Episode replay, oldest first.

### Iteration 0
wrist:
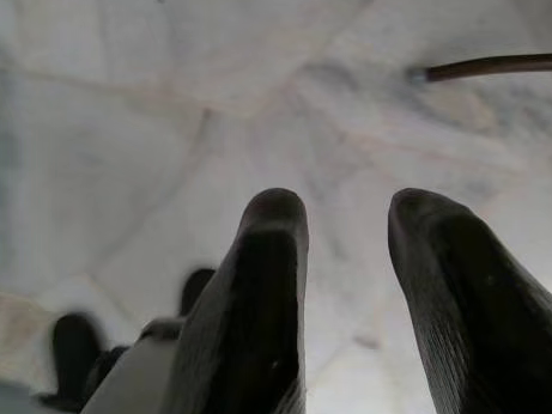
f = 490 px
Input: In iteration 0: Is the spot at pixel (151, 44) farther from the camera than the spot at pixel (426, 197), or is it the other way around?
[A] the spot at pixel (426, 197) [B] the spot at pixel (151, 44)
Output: [B]

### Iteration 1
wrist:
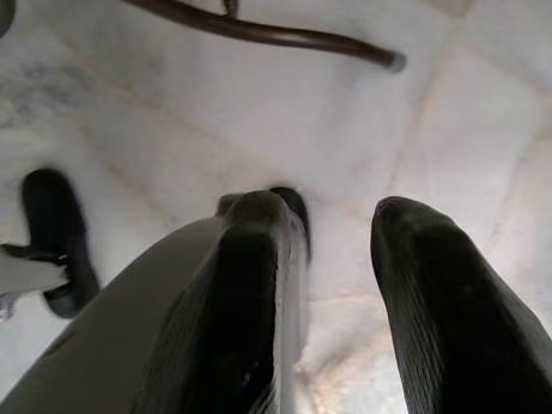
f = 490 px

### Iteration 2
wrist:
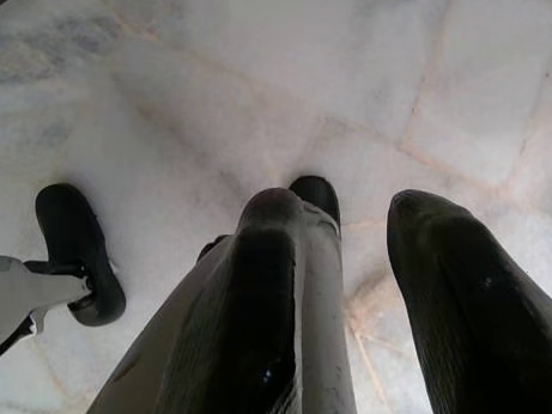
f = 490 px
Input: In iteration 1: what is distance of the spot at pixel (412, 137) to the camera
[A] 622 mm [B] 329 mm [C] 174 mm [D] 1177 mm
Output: [A]
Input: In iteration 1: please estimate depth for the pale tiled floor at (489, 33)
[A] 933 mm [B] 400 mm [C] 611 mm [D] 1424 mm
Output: [C]
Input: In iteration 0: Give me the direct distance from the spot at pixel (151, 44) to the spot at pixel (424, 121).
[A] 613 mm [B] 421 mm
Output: [B]
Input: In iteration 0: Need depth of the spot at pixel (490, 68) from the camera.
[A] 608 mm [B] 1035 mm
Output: [A]
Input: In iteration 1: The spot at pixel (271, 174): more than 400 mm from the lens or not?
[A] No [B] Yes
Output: [B]
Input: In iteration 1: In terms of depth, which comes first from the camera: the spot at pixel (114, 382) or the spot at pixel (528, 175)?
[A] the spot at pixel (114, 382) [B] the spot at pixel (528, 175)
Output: [A]
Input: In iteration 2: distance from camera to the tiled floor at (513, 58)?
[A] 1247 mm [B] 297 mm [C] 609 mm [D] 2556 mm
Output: [C]
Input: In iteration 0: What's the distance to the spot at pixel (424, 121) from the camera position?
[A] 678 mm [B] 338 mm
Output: [A]
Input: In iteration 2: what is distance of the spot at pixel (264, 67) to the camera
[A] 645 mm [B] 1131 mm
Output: [A]
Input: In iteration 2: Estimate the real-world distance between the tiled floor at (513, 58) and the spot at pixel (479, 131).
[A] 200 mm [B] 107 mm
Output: [B]
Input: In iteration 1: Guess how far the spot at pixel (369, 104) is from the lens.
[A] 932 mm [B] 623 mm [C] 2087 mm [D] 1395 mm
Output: [B]
